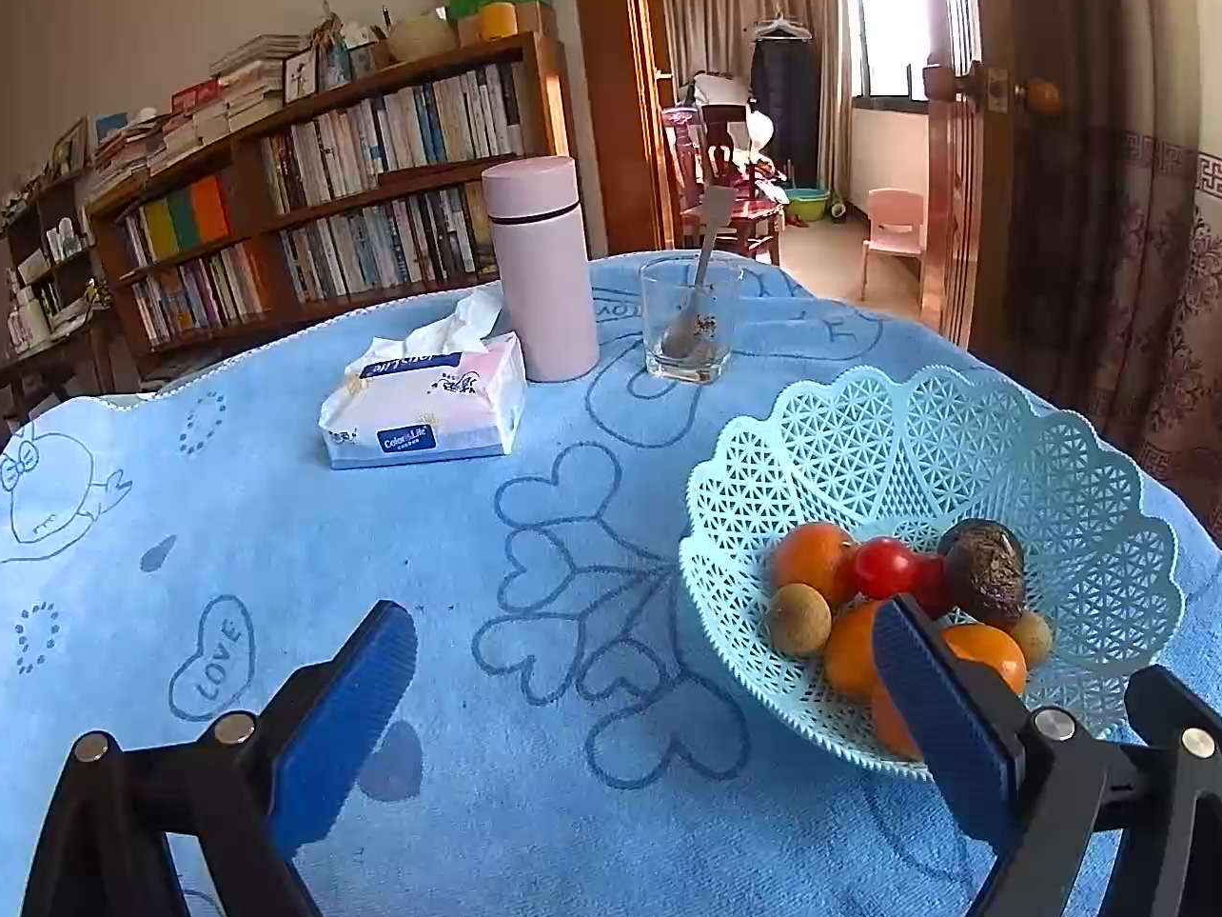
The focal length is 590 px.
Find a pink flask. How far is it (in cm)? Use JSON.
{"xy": [535, 193], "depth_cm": 34.5}
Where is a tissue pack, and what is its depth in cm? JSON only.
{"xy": [456, 405], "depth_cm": 33.2}
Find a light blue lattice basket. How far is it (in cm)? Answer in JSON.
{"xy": [874, 456], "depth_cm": 28.5}
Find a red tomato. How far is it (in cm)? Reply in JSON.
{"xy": [884, 568], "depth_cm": 20.3}
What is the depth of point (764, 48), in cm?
368.9
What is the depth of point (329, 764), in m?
0.069
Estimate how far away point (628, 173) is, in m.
1.275
